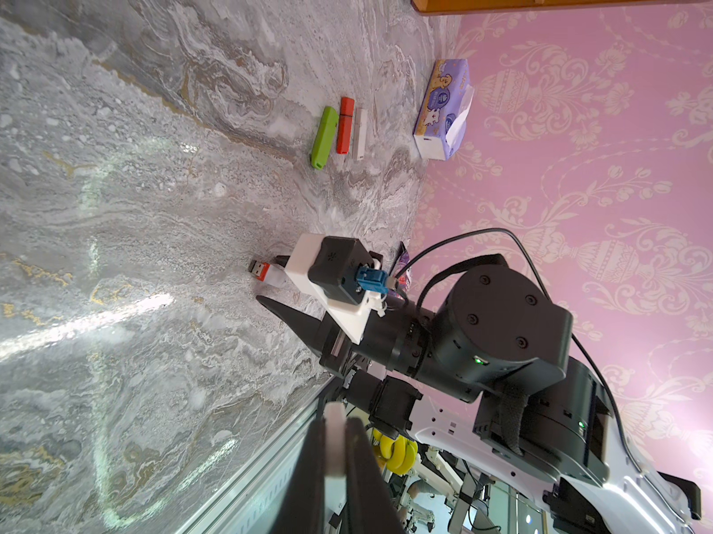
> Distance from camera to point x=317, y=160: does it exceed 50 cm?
Nope.
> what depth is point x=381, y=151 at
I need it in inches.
17.8 in.
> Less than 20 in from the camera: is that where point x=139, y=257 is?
Yep.
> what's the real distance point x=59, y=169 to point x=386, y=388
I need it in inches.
20.5 in.
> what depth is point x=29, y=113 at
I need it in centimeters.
11.9 cm.
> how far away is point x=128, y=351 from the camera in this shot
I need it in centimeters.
18.9 cm.
